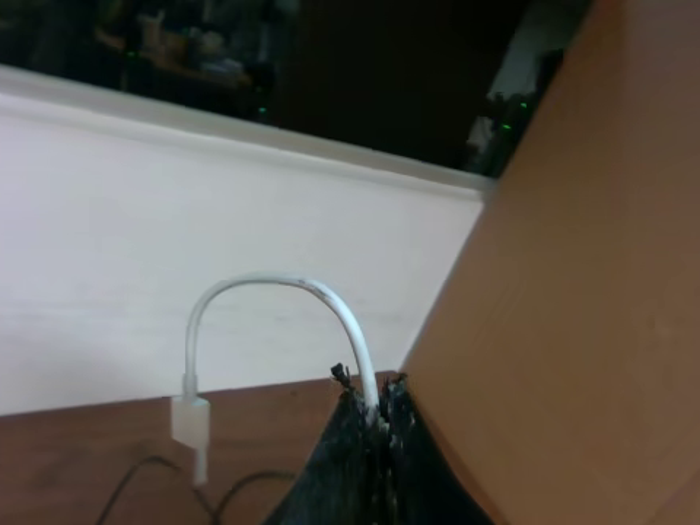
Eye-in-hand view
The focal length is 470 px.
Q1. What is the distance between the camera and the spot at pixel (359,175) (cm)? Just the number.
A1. 60.5

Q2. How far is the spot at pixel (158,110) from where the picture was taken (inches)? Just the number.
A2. 18.7

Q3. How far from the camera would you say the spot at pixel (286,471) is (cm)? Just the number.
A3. 62.8

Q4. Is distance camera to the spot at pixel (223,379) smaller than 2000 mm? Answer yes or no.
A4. yes

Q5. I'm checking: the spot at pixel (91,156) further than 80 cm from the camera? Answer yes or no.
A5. no

